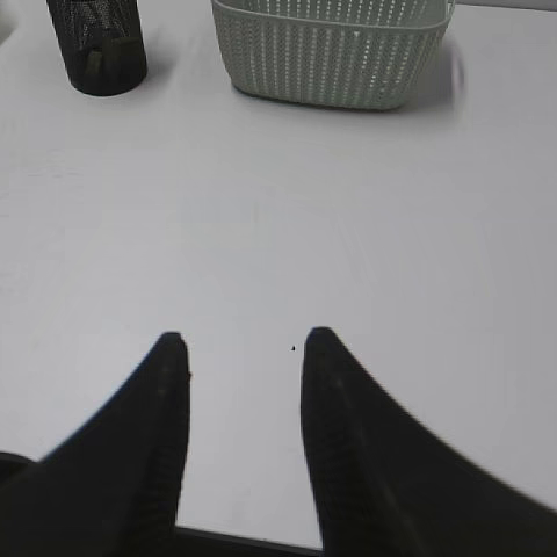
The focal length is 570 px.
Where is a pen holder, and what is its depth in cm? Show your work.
Pixel: (96, 44)
Opposite edges: (61, 51), (142, 37)
Size in pixels = √((142 − 61)² + (51 − 37)²) = 82 px
Real size ≈ 7.2 cm
Depth = focal length × real size ÷ size in pixels = 570 × 7.2 ÷ 82 = 50.0 cm
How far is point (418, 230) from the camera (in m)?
0.429
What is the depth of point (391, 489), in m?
0.067
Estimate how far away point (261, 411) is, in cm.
34.4
